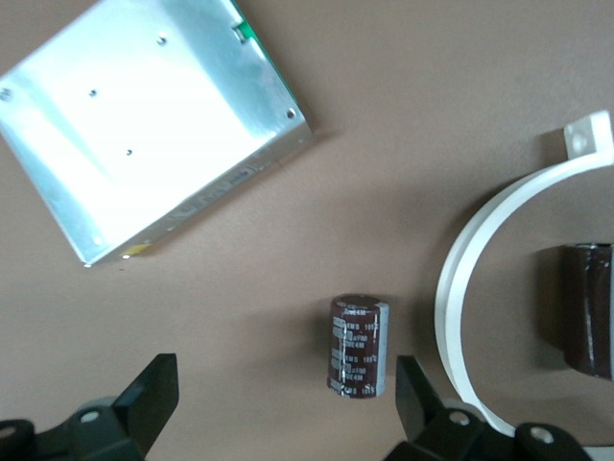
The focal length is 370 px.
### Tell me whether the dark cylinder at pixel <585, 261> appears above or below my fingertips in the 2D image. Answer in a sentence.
In the 2D image, the dark cylinder at pixel <585, 261> is above the fingertips.

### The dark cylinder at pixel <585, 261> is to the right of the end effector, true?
Yes.

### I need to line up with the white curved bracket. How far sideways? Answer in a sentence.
I need to move sideways to line up with the white curved bracket, and the move is 0.140 m right.

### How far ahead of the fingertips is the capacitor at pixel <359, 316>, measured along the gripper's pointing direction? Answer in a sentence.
For the fingertips to be even with the capacitor at pixel <359, 316>, the arm must advance 0.019 m.

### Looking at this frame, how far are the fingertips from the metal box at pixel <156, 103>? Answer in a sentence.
Measured from the fingertips, the metal box is 0.138 m away.

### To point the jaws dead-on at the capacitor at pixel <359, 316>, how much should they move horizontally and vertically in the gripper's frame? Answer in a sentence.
To center the capacitor at pixel <359, 316> on the tool axis, the gripper moves 0.034 m right and 0.021 m up.

